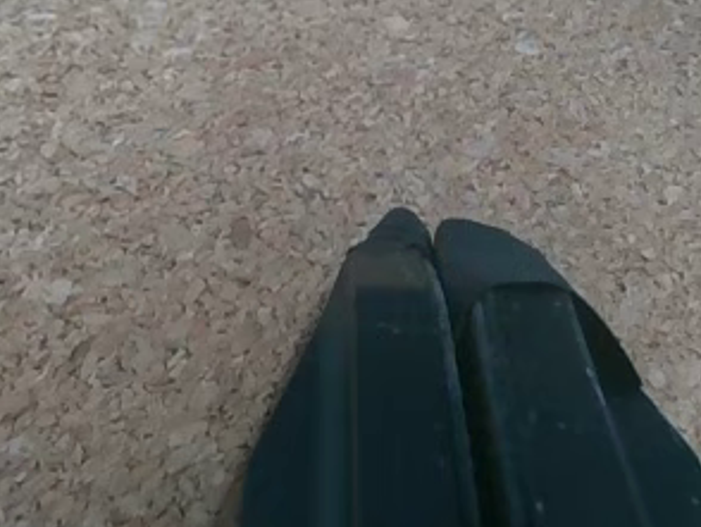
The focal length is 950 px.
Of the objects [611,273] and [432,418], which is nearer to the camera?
[432,418]

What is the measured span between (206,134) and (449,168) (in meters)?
0.031

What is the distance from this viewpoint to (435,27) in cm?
13.4

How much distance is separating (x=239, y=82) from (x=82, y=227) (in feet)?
0.098

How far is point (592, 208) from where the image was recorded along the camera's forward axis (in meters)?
0.117

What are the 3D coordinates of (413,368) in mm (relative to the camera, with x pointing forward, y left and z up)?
(74, -5, -8)

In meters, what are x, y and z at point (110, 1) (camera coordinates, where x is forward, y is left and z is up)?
(0.129, 0.034, 0.037)

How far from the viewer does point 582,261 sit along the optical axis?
4.43 inches

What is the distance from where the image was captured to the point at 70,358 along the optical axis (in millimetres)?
98

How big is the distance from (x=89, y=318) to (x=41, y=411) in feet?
0.037

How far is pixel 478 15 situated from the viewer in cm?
13.6

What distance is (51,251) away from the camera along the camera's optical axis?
0.105m

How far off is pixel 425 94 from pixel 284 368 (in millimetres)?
46

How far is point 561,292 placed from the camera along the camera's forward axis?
85 mm

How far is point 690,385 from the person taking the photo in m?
0.104

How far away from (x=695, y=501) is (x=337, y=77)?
0.253ft

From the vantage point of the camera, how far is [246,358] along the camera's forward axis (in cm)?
10.0

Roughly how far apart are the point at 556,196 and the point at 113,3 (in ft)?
0.217

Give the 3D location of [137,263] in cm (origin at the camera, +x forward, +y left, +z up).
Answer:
(10.5, 2.4, 0.0)
